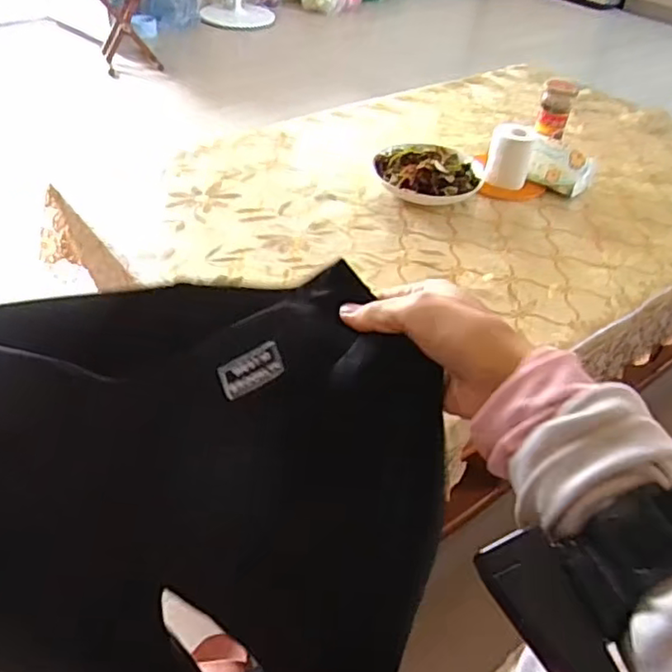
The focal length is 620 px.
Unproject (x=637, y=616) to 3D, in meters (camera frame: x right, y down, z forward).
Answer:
(0.122, 0.113, 0.251)

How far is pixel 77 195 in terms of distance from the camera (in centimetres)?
103.3

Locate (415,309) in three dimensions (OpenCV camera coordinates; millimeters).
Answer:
(44, -14, 345)

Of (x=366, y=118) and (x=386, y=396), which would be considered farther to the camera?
(x=366, y=118)

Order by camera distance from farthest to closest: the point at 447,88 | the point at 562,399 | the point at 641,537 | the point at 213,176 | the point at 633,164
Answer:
1. the point at 447,88
2. the point at 633,164
3. the point at 213,176
4. the point at 562,399
5. the point at 641,537

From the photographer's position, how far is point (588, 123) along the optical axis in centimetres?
142.0

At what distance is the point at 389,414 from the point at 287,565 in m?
0.182

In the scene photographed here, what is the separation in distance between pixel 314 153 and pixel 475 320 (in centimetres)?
97.3

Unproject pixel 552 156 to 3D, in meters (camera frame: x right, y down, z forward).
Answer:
(0.396, -0.328, 1.137)

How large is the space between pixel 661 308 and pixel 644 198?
307 mm

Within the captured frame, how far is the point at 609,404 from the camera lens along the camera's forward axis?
0.927 ft

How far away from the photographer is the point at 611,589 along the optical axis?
0.263 m

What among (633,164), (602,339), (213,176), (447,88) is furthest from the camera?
(447,88)

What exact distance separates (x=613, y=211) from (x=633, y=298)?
278mm

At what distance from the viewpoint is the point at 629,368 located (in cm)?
102.9

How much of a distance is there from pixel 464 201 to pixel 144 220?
0.550 m

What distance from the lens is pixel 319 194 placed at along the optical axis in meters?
1.102

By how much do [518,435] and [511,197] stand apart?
3.034ft

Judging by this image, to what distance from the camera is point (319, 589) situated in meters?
0.592

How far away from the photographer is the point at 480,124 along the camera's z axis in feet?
4.537

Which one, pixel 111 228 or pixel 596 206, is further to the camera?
pixel 596 206

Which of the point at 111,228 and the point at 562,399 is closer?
the point at 562,399

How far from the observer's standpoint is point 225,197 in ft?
3.519
